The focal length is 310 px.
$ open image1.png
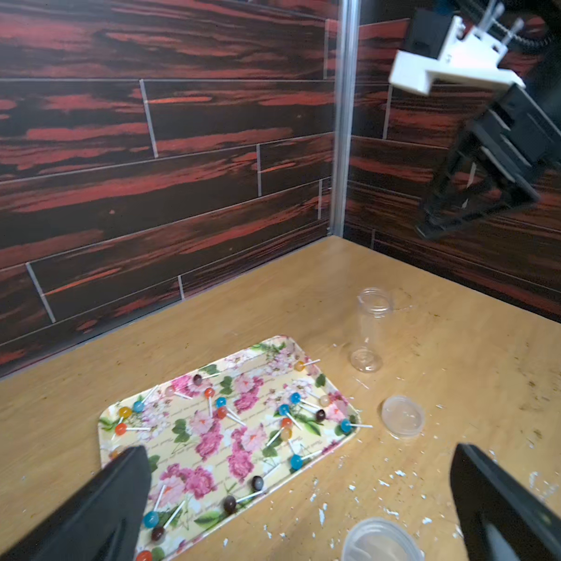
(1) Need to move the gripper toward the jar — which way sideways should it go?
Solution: right
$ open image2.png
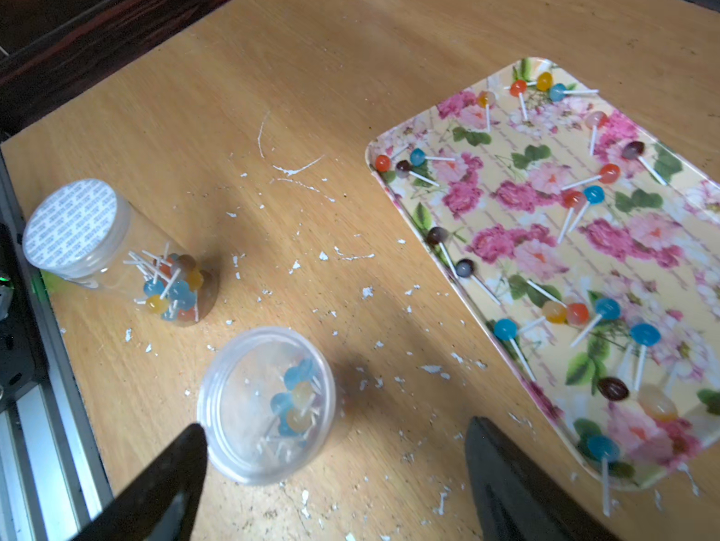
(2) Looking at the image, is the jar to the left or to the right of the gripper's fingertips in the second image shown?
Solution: left
